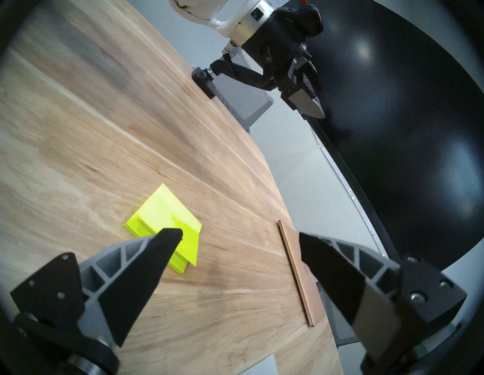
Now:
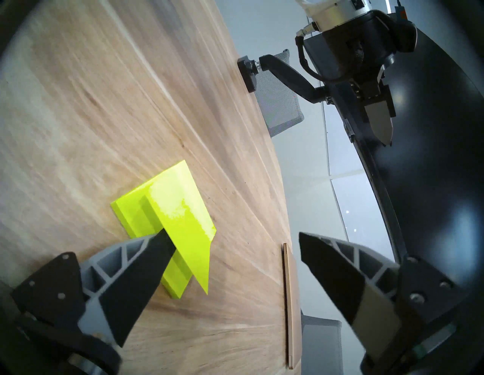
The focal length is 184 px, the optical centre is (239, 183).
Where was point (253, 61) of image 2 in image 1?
[205, 70]
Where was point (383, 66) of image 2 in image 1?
[294, 58]
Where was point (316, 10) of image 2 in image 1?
[227, 32]
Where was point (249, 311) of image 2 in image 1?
[250, 279]
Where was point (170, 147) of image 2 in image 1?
[150, 178]
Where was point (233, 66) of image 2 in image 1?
[187, 83]
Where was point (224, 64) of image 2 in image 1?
[178, 87]
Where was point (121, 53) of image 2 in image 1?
[96, 129]
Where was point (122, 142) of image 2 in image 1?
[119, 187]
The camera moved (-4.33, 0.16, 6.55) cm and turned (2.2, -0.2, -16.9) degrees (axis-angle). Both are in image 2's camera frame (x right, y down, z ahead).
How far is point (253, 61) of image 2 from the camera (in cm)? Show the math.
Match in image 1: (205, 70)
Lens distortion: too large to triangulate
Depth ≈ 53.9 cm
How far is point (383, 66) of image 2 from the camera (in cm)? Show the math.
Match in image 1: (294, 58)
Lens distortion: too large to triangulate
Depth ≈ 17.5 cm
